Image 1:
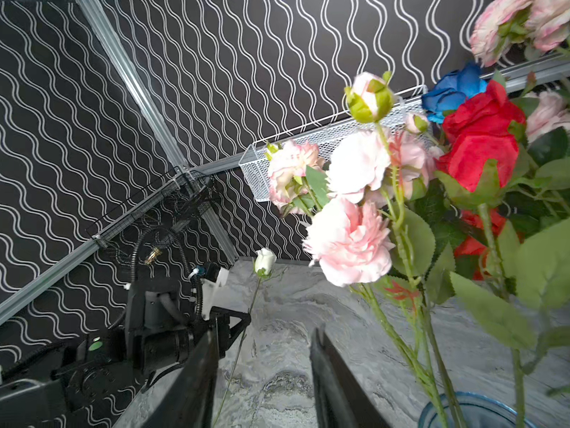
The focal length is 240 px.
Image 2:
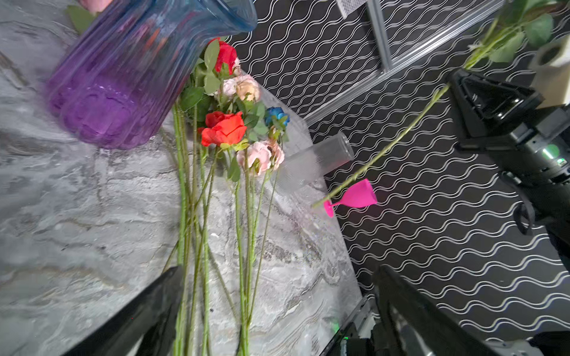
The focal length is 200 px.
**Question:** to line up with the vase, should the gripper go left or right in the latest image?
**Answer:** left

